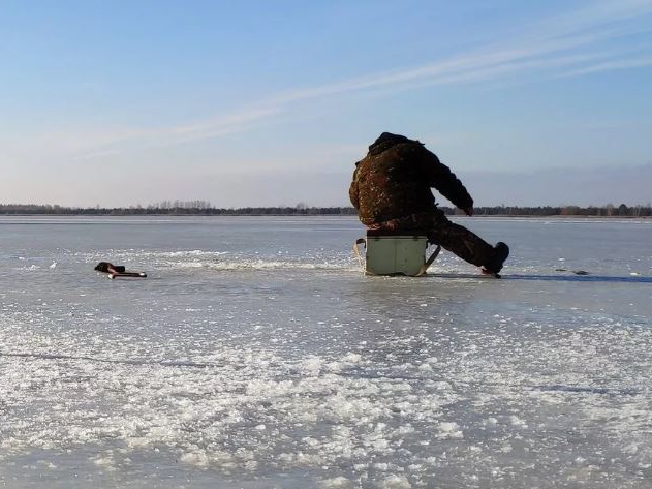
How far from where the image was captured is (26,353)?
4.57m

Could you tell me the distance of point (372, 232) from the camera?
10284 millimetres

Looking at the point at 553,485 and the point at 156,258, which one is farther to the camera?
the point at 156,258

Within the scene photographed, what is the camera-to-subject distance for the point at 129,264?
40.0ft

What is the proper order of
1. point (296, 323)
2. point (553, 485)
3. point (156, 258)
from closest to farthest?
1. point (553, 485)
2. point (296, 323)
3. point (156, 258)

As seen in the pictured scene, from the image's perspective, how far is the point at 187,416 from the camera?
319 centimetres

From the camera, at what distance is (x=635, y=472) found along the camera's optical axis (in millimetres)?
2576

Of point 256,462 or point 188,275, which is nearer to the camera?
point 256,462

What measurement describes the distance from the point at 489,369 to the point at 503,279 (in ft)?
18.9

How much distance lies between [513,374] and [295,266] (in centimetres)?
774

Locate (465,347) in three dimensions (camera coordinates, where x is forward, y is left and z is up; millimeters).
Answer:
(4834, -911, -675)

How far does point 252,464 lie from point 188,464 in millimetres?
228

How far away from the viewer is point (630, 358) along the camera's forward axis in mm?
4511

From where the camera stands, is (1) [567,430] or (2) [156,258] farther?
(2) [156,258]

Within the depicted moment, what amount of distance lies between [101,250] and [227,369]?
503 inches

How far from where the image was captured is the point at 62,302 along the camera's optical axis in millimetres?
7117

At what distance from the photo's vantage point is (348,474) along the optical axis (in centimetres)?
255

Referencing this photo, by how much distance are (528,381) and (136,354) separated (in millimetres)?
2333

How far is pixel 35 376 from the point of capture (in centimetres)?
392

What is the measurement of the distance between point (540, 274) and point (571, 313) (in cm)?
415

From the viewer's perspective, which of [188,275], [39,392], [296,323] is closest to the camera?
[39,392]

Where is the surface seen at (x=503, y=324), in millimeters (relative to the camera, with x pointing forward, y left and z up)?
(5899, -1415, -634)

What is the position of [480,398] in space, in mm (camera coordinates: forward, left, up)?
(3538, -741, -736)
